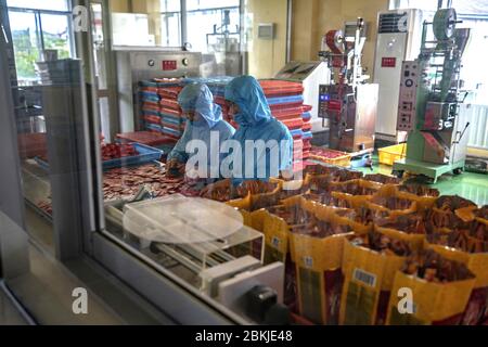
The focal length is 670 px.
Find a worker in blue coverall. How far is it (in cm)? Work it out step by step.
Position in the image: (256, 130)
Edges: (243, 76), (266, 180)
Apparent size = √((266 - 243)² + (180 - 76)²) = 107 px
True size ≈ 69.3 cm
Depth = focal length × true size / apparent size = 670 × 69.3 / 107 = 433.9 cm
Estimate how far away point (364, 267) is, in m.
2.828
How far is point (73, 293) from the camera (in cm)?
299.1
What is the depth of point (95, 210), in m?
3.123
